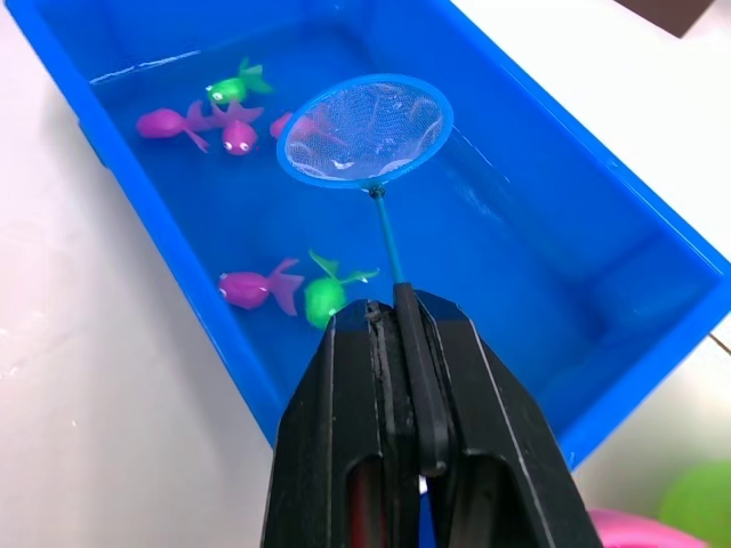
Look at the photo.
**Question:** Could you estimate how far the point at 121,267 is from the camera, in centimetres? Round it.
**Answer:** 22

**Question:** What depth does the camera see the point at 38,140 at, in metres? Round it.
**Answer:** 0.24

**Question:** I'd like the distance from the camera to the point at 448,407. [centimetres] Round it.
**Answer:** 6

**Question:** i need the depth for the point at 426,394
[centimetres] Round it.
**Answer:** 6

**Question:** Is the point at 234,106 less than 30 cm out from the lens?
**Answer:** Yep.

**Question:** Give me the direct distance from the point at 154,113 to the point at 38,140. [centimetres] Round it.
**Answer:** 7

